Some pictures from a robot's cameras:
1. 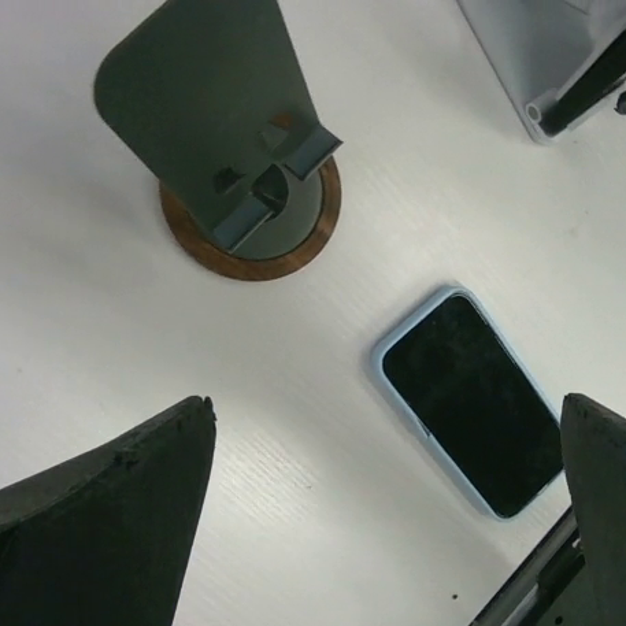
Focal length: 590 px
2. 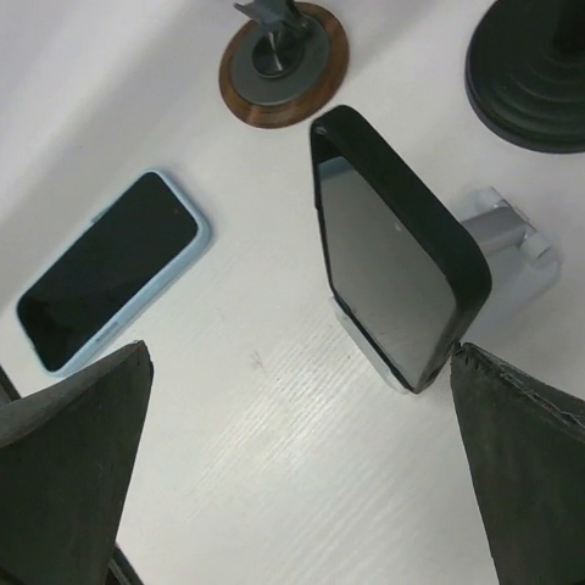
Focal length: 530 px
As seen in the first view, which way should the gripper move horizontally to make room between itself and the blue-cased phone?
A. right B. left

B.

